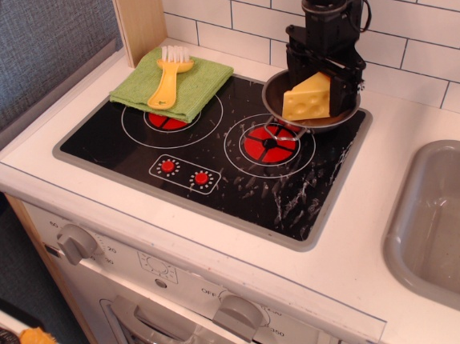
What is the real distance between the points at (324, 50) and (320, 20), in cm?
2.9
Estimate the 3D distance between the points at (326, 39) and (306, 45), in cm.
3.1
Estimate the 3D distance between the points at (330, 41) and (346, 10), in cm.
3.0
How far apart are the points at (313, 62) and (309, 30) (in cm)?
4.1
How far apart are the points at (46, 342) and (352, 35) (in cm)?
35.6
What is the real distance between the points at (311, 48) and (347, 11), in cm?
4.7
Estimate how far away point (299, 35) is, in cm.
48.1
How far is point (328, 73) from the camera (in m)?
0.473
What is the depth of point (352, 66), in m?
0.436
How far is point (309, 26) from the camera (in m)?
0.450
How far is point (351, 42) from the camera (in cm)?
46.4
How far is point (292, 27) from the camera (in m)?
0.493
